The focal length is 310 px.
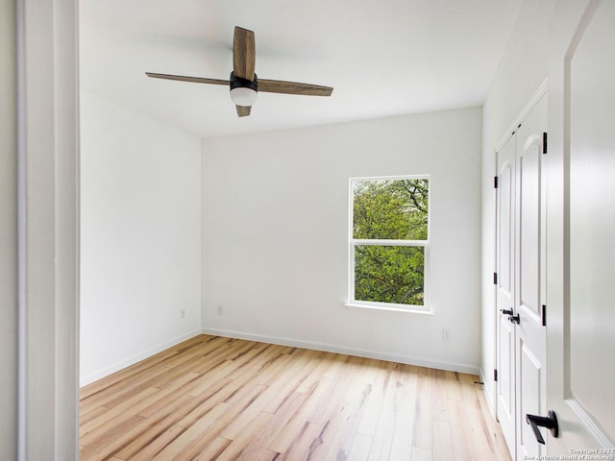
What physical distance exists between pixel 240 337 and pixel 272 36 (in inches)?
131

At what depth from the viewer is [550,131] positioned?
847 mm

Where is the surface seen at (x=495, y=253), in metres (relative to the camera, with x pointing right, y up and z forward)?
(1.45, -0.17, 2.42)

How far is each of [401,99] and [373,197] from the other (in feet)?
3.46

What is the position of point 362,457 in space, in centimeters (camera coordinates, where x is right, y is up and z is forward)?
(34, -140, 193)

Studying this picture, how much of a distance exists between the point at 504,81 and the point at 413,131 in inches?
46.6

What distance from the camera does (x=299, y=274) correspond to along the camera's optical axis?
3734 millimetres

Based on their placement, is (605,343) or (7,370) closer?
(7,370)

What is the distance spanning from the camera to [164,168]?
3605 mm

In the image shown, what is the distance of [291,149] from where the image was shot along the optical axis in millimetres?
3758

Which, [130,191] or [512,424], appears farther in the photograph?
[130,191]

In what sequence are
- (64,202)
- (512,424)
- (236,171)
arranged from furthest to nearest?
1. (236,171)
2. (512,424)
3. (64,202)

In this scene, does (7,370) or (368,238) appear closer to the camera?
(7,370)

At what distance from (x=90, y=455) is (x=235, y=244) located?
245 cm

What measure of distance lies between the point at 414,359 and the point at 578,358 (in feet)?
9.39

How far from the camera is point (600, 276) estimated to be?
0.59m

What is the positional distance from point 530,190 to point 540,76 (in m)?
0.52

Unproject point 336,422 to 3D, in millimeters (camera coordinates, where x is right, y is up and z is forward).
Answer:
(213, -1396, 2279)

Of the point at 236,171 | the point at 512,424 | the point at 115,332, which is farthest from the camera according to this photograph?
the point at 236,171

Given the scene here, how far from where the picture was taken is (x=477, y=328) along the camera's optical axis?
10.1ft

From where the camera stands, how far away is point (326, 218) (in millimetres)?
3611

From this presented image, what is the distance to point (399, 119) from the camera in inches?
131

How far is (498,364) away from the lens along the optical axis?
2.32 metres
